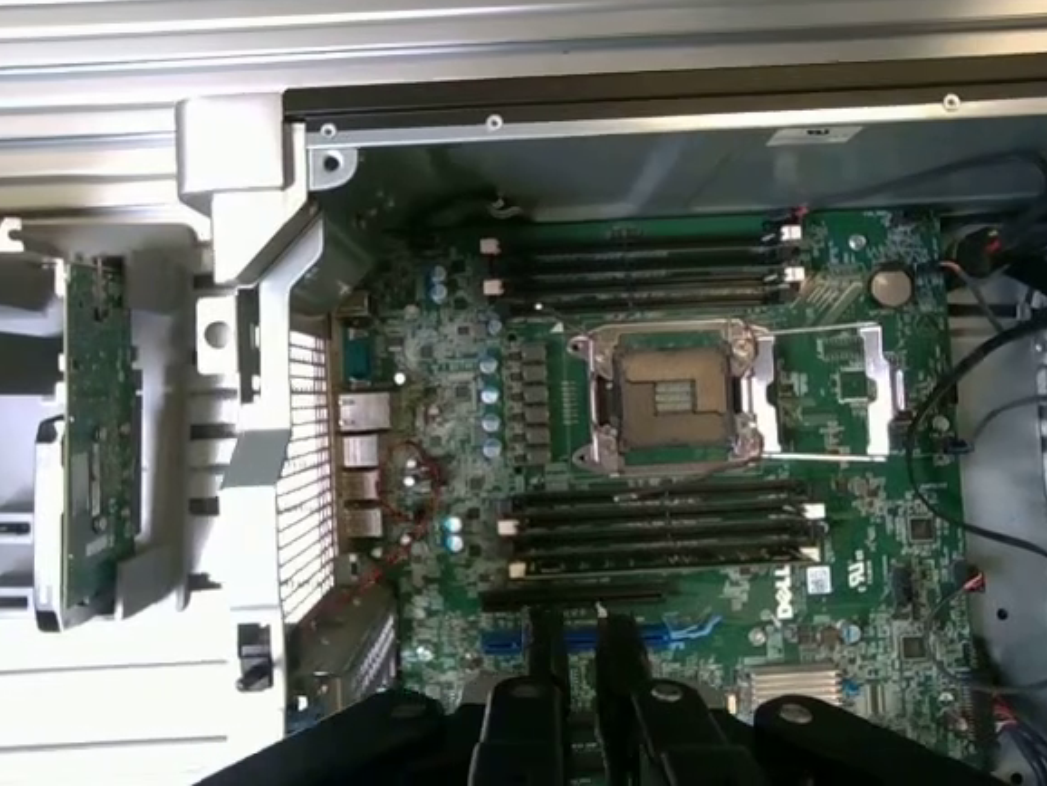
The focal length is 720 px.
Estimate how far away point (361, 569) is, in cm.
33.7
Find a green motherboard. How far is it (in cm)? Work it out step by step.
Location: (819, 618)
Endpoints: (384, 499), (905, 485)
Span in the image = √((905 - 384)² + (499 - 485)²) = 521 px
Actual span ≈ 25.8 cm
Distance from the camera = focal length · actual span / span in the image = 720 · 25.8 / 521 = 35.7 cm
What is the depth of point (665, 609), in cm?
35.1
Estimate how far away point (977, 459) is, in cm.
35.3
